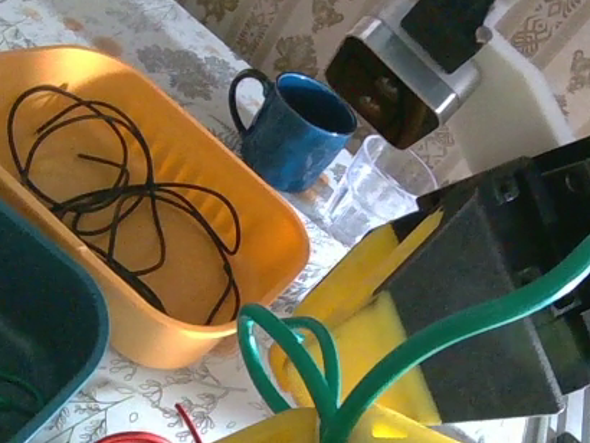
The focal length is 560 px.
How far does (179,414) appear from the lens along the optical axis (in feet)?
1.12

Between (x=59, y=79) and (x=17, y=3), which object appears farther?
(x=17, y=3)

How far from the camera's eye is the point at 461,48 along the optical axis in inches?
6.47

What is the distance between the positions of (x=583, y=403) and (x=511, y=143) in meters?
0.52

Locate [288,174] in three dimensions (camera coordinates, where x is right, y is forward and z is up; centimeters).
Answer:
(-0.6, 53.6, 4.4)

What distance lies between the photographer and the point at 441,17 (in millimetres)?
164

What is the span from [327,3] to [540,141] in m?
0.57

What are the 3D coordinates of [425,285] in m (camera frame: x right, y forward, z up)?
(0.032, 0.137, -0.016)

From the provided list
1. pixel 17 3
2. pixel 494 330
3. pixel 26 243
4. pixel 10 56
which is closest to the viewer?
pixel 494 330

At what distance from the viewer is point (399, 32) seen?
0.544ft

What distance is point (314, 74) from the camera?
731 millimetres

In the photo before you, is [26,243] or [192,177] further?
[192,177]

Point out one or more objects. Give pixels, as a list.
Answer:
- black cable [115, 193]
- orange bin [230, 302]
- green-teal cable [533, 289]

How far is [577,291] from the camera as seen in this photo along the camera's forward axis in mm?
147

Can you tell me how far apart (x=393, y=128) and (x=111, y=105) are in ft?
1.02

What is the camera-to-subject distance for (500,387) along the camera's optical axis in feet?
0.45

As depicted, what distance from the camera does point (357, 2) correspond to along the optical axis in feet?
2.20

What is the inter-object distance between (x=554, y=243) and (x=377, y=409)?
0.277 feet
